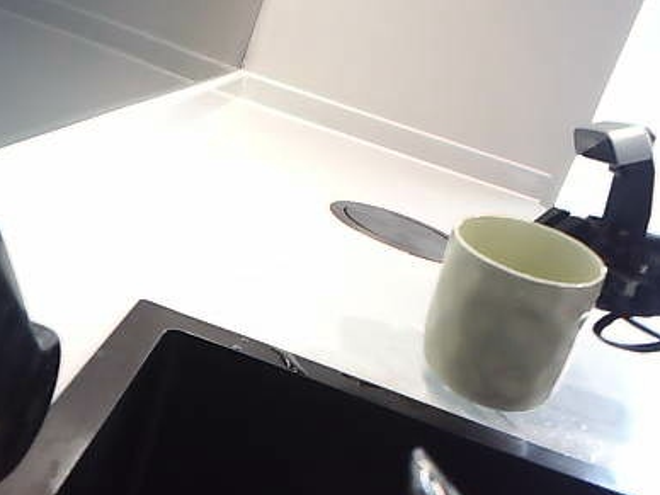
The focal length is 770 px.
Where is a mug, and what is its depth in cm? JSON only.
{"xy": [511, 312], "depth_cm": 44.7}
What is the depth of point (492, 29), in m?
1.282
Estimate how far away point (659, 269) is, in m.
0.534
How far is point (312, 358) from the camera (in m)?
0.472
